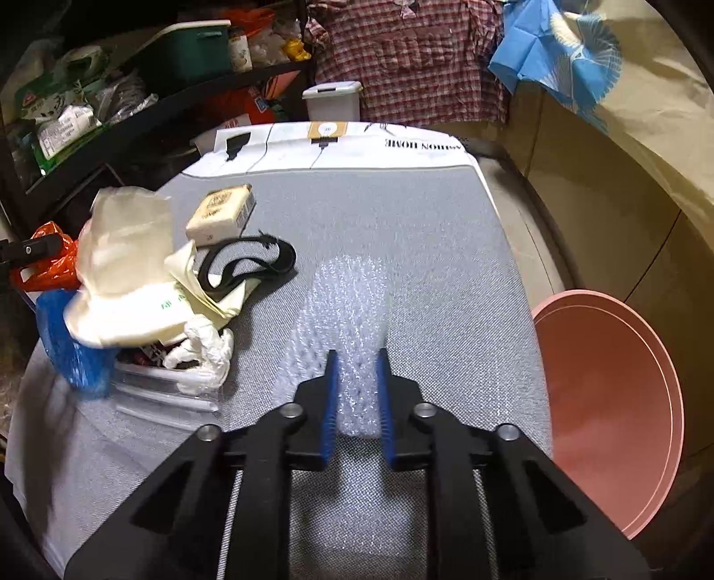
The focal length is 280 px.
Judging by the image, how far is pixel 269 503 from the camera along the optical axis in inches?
1.72

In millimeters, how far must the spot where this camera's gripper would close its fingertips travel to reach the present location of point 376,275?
49

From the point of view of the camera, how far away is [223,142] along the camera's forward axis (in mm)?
404

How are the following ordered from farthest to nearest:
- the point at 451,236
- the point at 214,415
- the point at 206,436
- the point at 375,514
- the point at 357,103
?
the point at 357,103 > the point at 451,236 > the point at 214,415 > the point at 375,514 > the point at 206,436

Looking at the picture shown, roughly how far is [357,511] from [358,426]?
4.5cm

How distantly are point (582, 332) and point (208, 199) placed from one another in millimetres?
434

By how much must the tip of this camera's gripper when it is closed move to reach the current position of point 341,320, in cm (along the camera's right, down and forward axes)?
(-0.9, -2.3, 0.4)

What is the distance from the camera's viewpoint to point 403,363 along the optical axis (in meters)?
0.144

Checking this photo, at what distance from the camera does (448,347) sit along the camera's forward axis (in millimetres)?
145

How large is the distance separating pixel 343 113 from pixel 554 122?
2.354 ft

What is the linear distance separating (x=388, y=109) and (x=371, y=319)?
1.163m

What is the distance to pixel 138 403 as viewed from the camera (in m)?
0.130

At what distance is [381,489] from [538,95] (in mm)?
1002

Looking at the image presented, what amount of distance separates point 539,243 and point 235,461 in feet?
2.856

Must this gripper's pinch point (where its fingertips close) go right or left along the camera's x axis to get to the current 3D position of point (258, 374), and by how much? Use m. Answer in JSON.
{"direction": "left", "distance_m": 0.058}

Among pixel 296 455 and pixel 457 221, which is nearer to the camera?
pixel 296 455

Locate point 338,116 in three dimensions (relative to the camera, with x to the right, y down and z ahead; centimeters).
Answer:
(-6.6, -65.2, 86.1)

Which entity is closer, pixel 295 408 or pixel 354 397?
pixel 295 408

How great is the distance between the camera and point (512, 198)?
844 mm

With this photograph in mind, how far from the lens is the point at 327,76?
35.29 inches

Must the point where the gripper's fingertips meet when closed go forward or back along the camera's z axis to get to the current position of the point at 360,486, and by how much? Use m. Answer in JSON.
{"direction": "back", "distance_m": 0.026}

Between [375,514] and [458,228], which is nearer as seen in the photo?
[375,514]

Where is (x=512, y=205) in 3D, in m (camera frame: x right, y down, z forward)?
(0.539, -0.302, 0.809)

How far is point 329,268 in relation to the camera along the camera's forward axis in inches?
5.93

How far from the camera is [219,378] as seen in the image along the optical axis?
13.3cm

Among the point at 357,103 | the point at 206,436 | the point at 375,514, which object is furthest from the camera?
the point at 357,103

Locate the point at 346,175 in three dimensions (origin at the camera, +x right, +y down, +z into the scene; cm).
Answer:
(-1.3, -13.7, 30.0)
